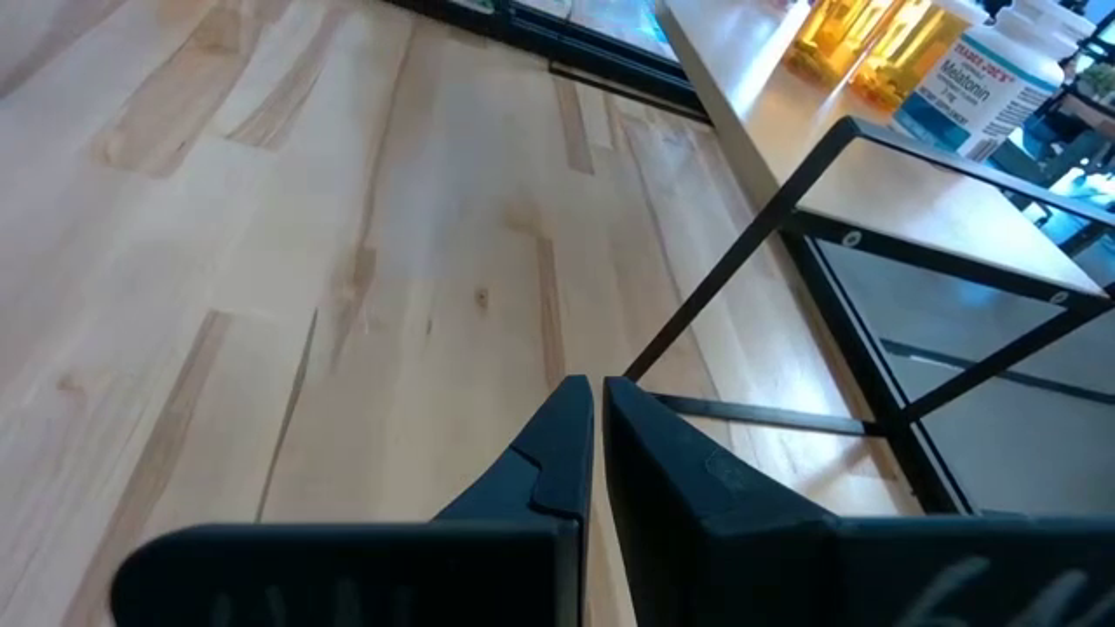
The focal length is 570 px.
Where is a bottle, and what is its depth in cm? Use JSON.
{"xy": [997, 75], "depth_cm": 28.5}
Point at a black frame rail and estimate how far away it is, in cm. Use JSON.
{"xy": [784, 218], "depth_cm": 20.9}
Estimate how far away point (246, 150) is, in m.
0.33
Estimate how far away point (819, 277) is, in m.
0.46
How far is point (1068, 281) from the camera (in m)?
0.26
